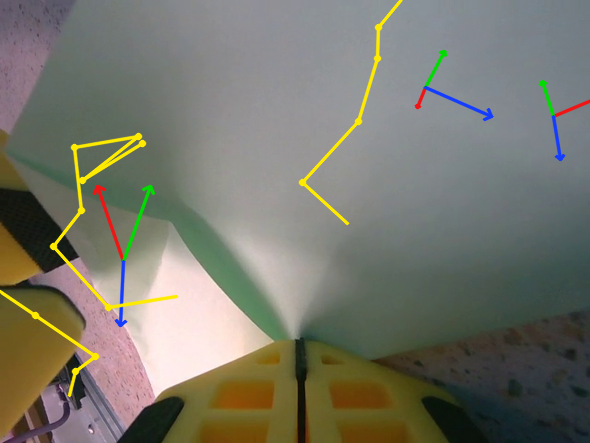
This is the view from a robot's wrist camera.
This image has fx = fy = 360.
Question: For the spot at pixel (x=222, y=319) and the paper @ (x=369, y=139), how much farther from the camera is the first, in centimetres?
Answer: The spot at pixel (x=222, y=319) sits deeper in the scene than the paper @ (x=369, y=139), by 5.2 centimeters.

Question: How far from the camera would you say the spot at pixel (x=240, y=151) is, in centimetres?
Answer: The camera sees the spot at pixel (x=240, y=151) at a depth of 9.0 centimeters.

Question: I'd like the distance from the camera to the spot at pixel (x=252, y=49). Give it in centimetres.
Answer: From the lens, the spot at pixel (x=252, y=49) is about 7.9 centimeters away.

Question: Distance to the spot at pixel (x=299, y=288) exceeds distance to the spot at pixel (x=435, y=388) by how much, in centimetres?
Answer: The depth of the spot at pixel (x=299, y=288) exceeds that of the spot at pixel (x=435, y=388) by 2.2 centimeters.

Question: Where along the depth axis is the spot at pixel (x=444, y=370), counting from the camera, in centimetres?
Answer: The z-distance from the camera to the spot at pixel (x=444, y=370) is 6.7 centimeters.

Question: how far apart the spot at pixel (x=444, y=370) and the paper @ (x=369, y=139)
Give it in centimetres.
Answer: The segment joining the spot at pixel (x=444, y=370) and the paper @ (x=369, y=139) has a length of 4.5 centimeters.

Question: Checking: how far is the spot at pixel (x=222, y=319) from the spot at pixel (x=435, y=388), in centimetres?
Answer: The actual distance between the spot at pixel (x=222, y=319) and the spot at pixel (x=435, y=388) is close to 7.1 centimeters.

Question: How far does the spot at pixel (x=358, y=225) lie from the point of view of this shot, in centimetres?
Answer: Seen from the camera, the spot at pixel (x=358, y=225) lies at a depth of 7.1 centimeters.

